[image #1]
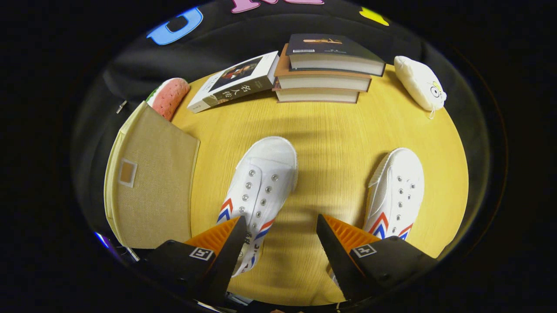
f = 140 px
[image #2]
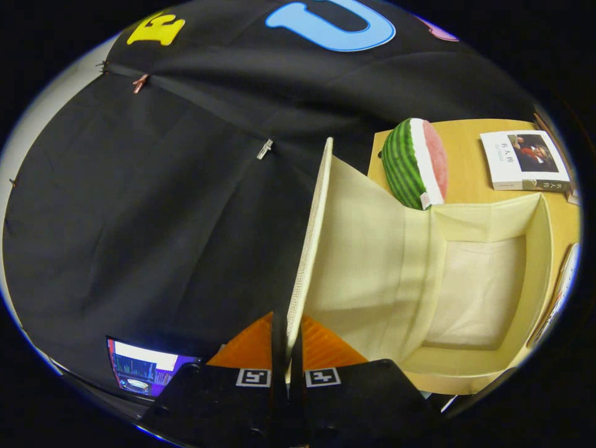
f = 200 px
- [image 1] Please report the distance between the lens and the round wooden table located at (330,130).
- around 232 mm
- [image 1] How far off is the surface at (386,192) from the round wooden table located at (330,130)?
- around 150 mm
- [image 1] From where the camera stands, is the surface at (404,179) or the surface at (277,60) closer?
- the surface at (404,179)
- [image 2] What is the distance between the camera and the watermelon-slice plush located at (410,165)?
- around 373 mm
